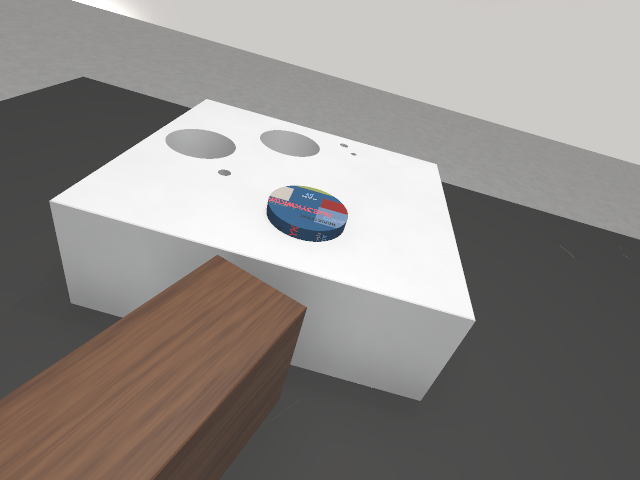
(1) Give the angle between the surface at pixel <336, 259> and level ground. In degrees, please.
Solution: about 0 deg
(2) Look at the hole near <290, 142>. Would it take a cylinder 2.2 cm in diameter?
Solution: yes
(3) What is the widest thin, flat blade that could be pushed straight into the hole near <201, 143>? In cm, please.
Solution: about 4.6 cm
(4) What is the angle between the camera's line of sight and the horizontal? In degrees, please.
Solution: about 35 deg
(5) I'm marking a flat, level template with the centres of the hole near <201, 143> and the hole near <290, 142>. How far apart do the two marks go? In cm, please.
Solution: about 6.9 cm
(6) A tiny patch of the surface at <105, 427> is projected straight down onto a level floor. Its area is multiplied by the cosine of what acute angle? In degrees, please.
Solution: about 0 deg
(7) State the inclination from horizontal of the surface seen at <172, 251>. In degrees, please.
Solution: about 90 deg
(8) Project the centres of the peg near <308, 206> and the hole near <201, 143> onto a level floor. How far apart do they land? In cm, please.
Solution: about 10.1 cm
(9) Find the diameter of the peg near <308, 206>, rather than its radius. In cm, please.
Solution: about 4.6 cm
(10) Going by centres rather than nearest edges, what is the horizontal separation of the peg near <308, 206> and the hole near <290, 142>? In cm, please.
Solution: about 10.3 cm
